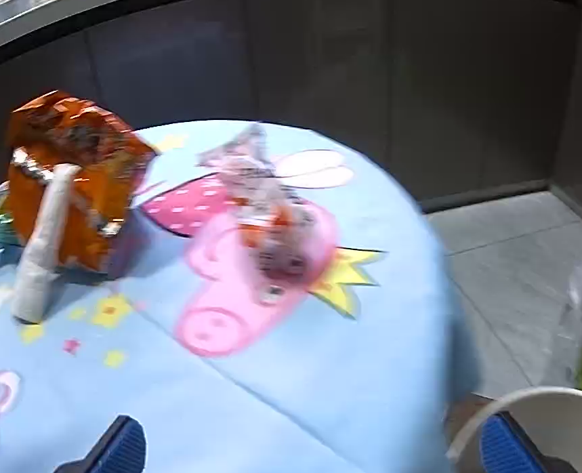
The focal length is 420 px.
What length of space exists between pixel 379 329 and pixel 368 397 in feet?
0.143

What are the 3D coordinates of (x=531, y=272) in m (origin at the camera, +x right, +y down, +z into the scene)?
(0.671, 0.083, 1.026)

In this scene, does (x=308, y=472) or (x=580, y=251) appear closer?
(x=308, y=472)

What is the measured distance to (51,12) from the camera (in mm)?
674

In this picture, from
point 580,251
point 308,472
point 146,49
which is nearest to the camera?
point 308,472

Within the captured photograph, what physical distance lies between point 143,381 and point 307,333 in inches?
3.79

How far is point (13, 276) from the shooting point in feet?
1.018

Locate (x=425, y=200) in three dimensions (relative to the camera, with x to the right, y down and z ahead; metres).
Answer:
(0.411, -0.119, 1.236)

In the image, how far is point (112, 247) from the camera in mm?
276

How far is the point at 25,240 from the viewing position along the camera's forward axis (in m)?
0.303

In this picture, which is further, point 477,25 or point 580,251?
point 580,251

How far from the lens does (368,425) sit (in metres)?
0.176

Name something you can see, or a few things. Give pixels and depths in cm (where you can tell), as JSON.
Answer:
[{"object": "crumpled clear wrapper", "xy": [267, 208]}, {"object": "orange snack bag", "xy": [77, 188], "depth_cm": 27.7}, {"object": "round table", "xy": [246, 459], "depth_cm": 16.8}, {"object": "white wrapper", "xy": [43, 255], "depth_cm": 25.8}]

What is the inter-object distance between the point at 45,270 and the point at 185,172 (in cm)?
18.1

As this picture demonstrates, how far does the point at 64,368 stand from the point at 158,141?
32.6cm

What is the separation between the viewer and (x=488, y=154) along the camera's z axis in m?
1.188

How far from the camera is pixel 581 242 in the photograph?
3.623ft

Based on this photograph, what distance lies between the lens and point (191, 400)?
0.198 meters
